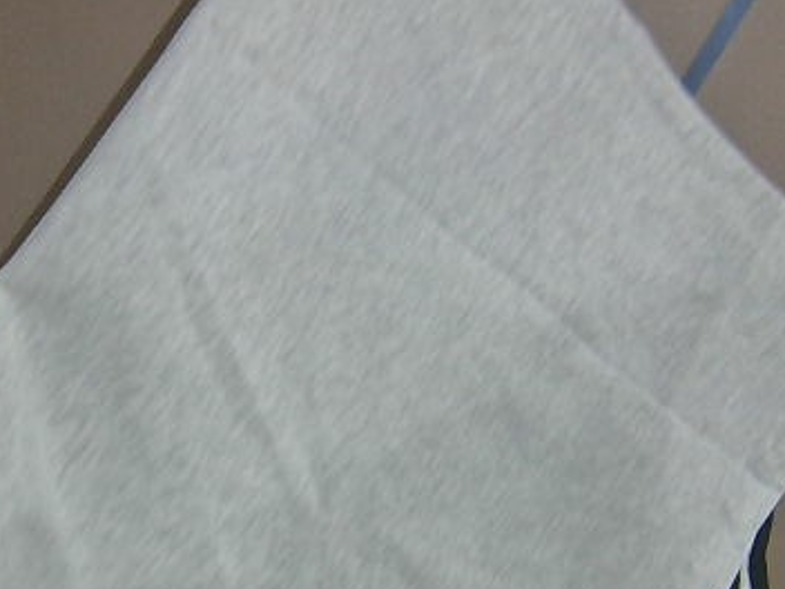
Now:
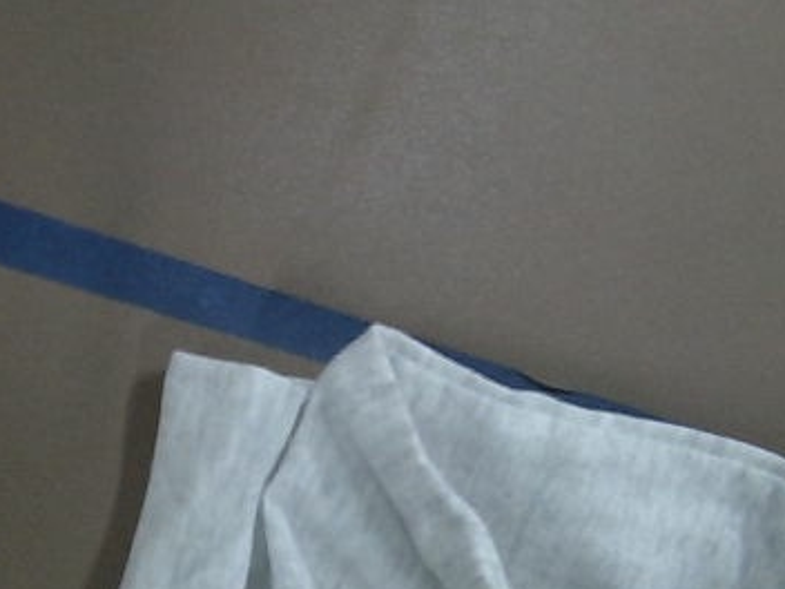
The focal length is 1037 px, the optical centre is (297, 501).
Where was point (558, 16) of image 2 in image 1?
out of view
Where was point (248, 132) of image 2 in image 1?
out of view
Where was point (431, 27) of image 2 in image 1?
out of view
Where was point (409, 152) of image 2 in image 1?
out of view
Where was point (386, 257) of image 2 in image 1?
out of view
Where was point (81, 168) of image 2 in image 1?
out of view
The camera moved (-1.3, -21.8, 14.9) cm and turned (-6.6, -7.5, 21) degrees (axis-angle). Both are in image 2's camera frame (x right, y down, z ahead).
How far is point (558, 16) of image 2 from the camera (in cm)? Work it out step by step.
Same point in image 1: out of view, so can't triangulate
Depth ≈ 20.6 cm
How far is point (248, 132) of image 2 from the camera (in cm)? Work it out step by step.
Same point in image 1: out of view, so can't triangulate
Depth ≈ 18.1 cm
